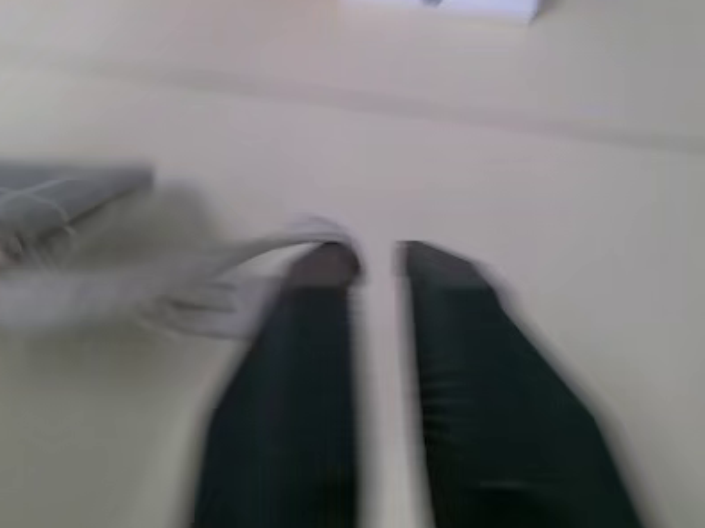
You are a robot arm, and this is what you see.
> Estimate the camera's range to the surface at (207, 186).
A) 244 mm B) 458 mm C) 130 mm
A)
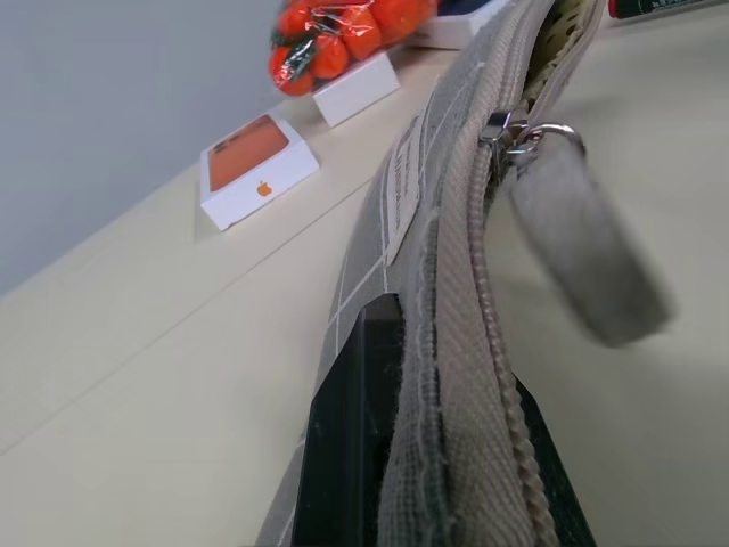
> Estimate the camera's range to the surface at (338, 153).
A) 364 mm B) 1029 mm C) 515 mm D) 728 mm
A)
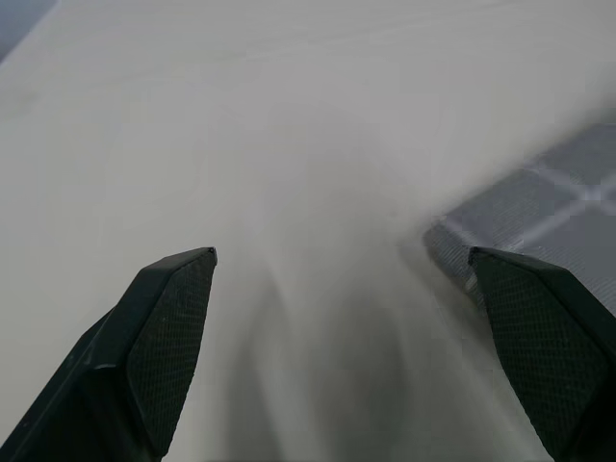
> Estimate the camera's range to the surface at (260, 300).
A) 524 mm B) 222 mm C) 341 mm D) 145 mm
D)
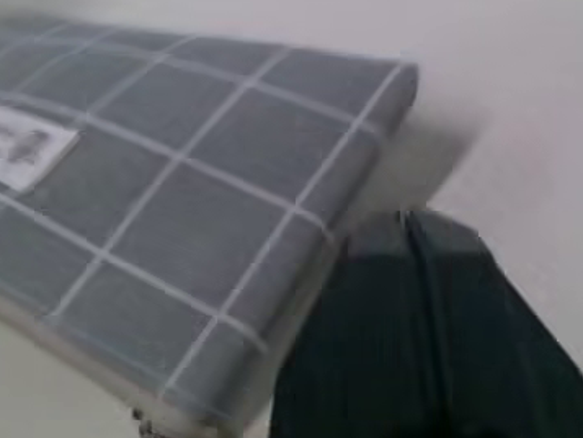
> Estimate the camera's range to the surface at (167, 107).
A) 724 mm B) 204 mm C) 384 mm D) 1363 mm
B)
